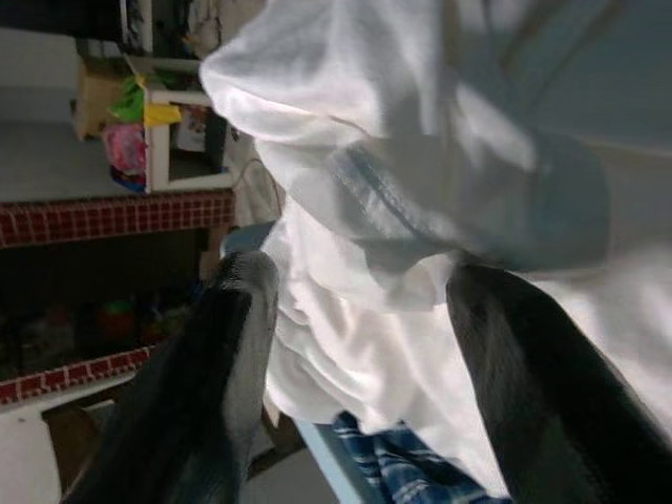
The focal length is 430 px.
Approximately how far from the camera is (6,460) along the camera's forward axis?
2.975 ft

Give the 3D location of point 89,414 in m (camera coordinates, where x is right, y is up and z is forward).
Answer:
(-0.580, -0.382, 0.983)

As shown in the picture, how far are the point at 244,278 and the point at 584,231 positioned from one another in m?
0.076

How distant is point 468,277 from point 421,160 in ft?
0.090

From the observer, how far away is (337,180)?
0.094 meters

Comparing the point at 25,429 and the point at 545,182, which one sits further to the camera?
the point at 25,429

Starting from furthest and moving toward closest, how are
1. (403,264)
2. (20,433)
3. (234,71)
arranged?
(20,433) > (234,71) > (403,264)

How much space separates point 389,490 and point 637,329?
17.6 centimetres

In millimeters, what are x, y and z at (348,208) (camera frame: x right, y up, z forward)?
(2, 10, 95)

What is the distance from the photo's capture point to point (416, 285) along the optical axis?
10.3cm

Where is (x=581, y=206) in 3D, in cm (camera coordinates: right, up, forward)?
(5.5, 1.0, 9.4)

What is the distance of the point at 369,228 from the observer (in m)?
0.096

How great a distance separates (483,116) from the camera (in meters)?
0.090

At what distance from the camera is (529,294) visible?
7.6 cm

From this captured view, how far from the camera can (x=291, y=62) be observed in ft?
0.380

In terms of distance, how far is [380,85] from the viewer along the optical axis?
92 millimetres

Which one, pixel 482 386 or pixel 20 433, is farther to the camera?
pixel 20 433

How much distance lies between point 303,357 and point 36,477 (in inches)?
39.99

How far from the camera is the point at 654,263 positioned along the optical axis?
9.9cm

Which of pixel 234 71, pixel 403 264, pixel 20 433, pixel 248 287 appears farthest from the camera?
pixel 20 433

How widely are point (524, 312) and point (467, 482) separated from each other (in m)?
0.160

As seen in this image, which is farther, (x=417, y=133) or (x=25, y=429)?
(x=25, y=429)
